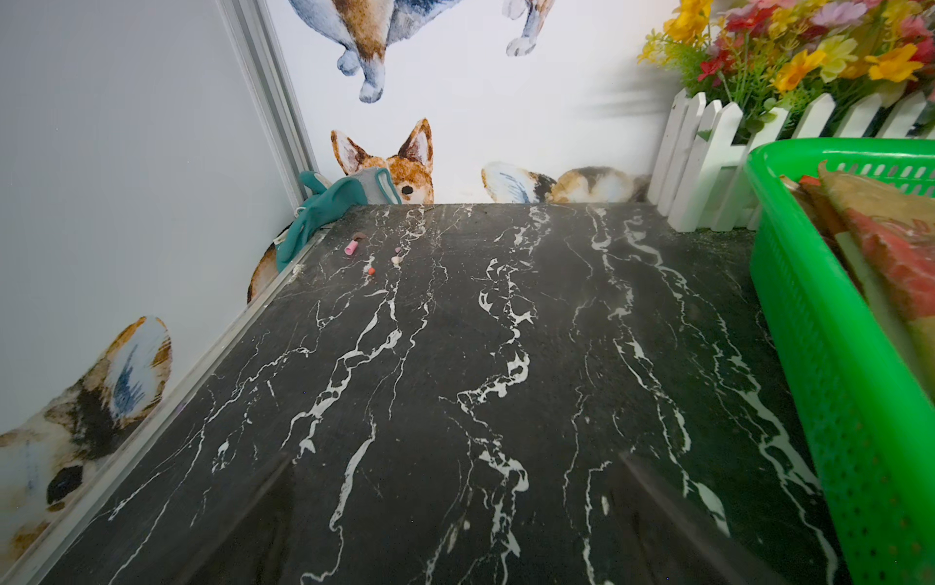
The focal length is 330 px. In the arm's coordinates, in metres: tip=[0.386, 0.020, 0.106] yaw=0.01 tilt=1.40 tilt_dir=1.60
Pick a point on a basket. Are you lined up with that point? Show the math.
Basket: pixel (826, 336)
Where the gripper would land, going straight down: (471, 581)
Gap right in the image ≈ 0.157 m
Gap up in the image ≈ 0.053 m
Image right, in the arm's axes = (cos(yaw), sin(yaw)) = (cos(0.01), sin(0.01)) = (1.000, 0.010)
Image up, in the arm's axes = (-sin(yaw), cos(yaw)) = (-0.010, 1.000)
Move = gap right · image right + gap up · image up = 0.157 · (1.000, 0.010) + 0.053 · (-0.010, 1.000) = (0.156, 0.055) m
Target = tip + move = (0.386, 0.020) + (0.156, 0.055) = (0.542, 0.075) m
Distance to move = √(0.156² + 0.055²) = 0.165 m
Lined up (within 0.02 m)? 0.165 ≥ 0.02, so no
